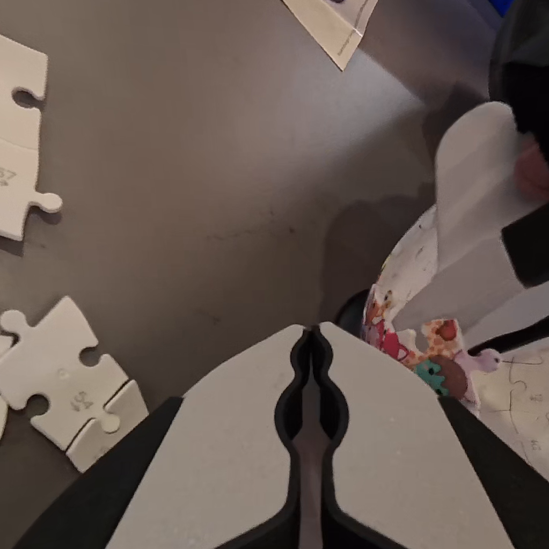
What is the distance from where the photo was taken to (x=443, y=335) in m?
0.11

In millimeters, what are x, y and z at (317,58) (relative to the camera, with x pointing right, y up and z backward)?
(24, 102, -240)

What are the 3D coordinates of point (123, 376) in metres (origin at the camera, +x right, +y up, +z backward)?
(-0.043, -0.031, -0.127)

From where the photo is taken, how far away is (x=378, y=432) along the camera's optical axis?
7.9 centimetres

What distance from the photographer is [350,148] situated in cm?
23.2

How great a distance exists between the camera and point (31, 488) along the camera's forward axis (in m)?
0.11

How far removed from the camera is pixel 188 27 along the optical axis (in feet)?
0.64

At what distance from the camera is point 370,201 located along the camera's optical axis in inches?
8.96

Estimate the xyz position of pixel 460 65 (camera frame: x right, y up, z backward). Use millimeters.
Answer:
(142, 149, -346)

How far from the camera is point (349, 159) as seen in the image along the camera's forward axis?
22.8 centimetres

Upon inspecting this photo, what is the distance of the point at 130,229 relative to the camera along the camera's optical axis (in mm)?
148

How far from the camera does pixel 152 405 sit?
13.0 cm
